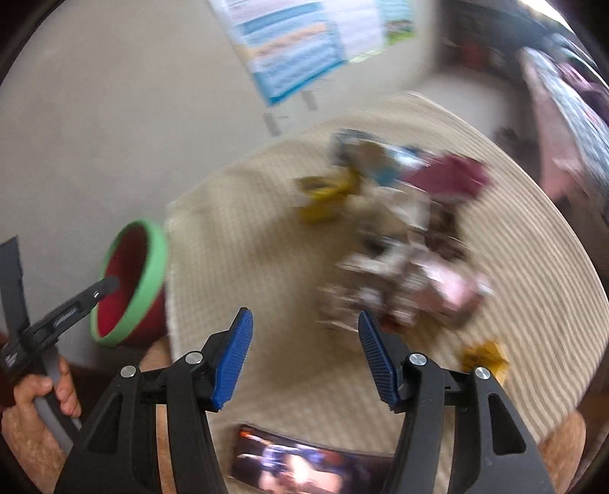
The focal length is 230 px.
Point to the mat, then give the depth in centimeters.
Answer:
[247, 246], 27.8 centimeters

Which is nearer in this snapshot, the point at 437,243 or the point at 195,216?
the point at 437,243

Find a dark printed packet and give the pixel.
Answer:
[304, 461]

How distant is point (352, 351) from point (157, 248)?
0.998ft

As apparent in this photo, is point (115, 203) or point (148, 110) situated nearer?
point (148, 110)

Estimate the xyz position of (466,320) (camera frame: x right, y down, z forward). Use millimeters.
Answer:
(131, 52, 150)

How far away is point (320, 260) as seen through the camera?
0.788ft

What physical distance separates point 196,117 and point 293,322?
0.529 meters

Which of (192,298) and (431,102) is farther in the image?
(431,102)

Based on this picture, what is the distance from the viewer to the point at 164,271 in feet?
0.982

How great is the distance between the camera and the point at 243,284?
254mm

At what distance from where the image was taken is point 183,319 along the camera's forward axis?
256mm

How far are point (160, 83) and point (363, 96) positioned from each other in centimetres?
82.4

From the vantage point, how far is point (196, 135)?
47.7 centimetres

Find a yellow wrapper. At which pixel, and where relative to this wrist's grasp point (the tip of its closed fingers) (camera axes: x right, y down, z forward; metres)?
[485,359], offset (0.139, 0.044, -0.002)

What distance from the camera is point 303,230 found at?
264 millimetres

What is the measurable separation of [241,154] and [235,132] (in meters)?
0.073

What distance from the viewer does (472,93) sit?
3.227ft

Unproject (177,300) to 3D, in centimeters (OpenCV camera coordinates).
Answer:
(-17.1, 5.8, 27.4)

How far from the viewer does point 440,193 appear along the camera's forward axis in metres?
0.192
